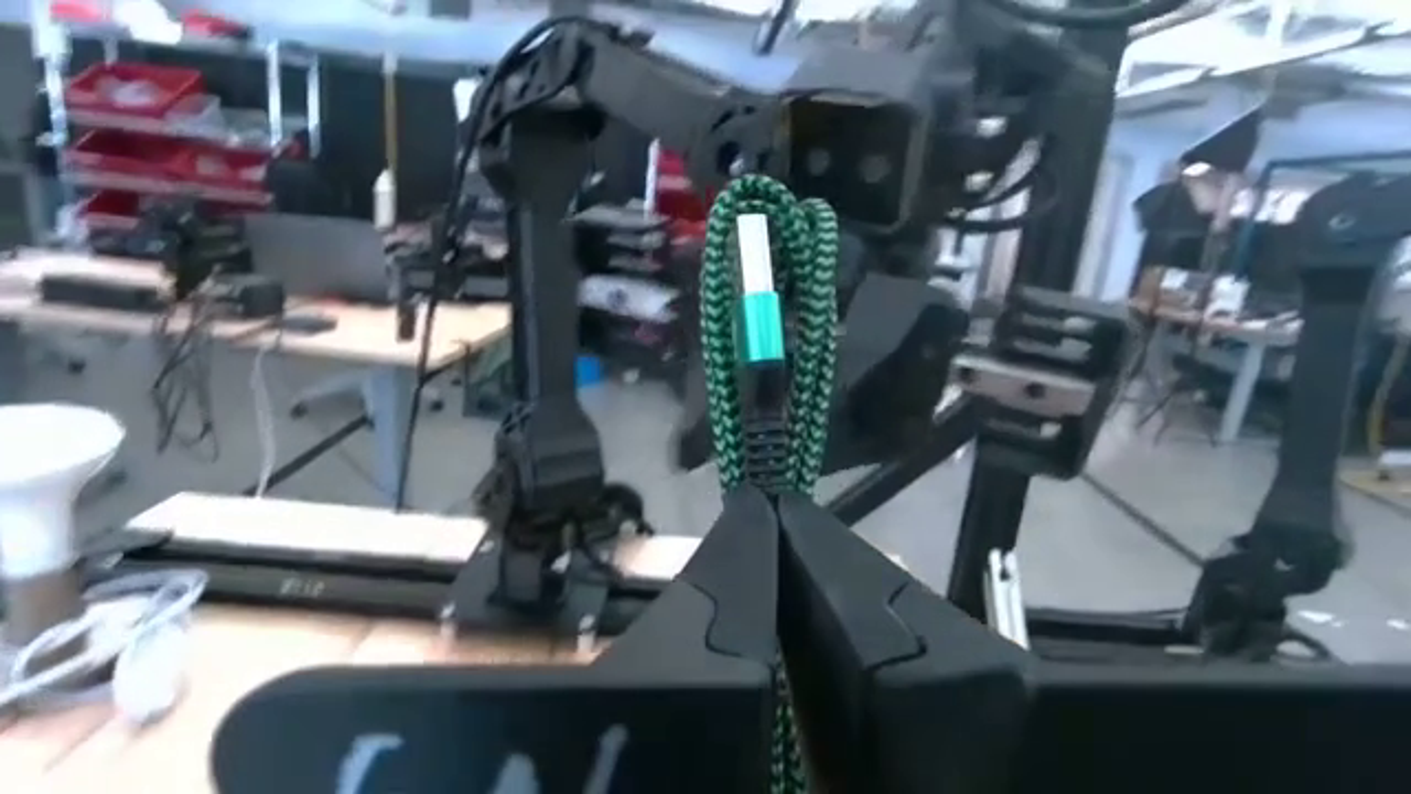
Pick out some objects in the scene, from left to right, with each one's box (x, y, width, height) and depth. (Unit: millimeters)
1. white cable: [0, 571, 207, 152]; 480 mm
2. wooden desk: [0, 494, 697, 300]; 512 mm
3. wooden desk: [0, 249, 509, 252]; 1751 mm
4. white lamp: [0, 404, 126, 242]; 430 mm
5. red storage bin: [66, 62, 137, 57]; 3881 mm
6. red storage bin: [66, 130, 117, 51]; 3884 mm
7. red storage bin: [174, 143, 95, 51]; 3949 mm
8. laptop: [245, 214, 147, 90]; 2049 mm
9. wooden desk: [1131, 298, 170, 145]; 3994 mm

